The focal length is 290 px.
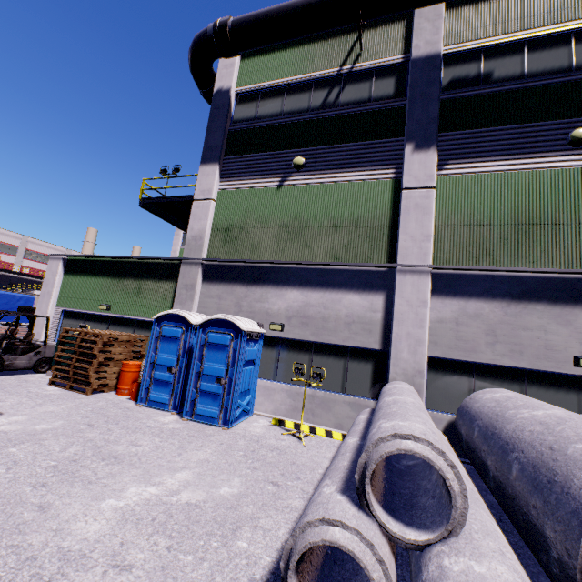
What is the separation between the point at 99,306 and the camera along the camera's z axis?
41.1 feet

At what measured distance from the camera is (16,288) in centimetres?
5219

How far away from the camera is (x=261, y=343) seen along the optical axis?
9359 millimetres

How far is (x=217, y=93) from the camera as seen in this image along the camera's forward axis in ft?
41.3

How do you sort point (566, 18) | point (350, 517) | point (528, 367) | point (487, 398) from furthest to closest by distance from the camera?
point (566, 18), point (528, 367), point (487, 398), point (350, 517)

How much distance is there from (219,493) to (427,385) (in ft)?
20.2

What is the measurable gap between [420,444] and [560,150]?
383 inches

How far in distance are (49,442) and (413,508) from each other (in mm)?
6579

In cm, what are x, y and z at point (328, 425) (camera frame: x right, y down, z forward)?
(114, 404, 877)

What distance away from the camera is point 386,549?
2.73 metres

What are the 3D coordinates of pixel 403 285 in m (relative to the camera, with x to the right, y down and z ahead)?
(3.33, -0.18, 8.62)

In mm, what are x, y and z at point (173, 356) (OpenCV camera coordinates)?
(-3547, 1986, 8766)

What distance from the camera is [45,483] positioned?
14.3 ft

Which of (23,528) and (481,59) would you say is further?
(481,59)

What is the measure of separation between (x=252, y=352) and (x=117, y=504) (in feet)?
16.2

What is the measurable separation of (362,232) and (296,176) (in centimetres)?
335

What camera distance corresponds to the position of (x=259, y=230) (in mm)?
10844

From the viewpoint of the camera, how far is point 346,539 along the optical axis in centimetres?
264

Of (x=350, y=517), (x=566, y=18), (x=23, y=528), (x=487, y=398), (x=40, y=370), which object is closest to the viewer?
(x=350, y=517)

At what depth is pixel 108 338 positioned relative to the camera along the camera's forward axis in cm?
1018

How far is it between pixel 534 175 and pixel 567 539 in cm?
894

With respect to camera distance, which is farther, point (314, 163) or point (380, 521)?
point (314, 163)

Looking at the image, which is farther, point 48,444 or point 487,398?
point 487,398
